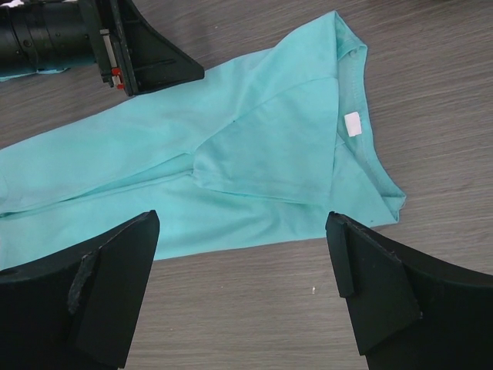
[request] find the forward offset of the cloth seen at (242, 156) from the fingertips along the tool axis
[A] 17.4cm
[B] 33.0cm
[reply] A
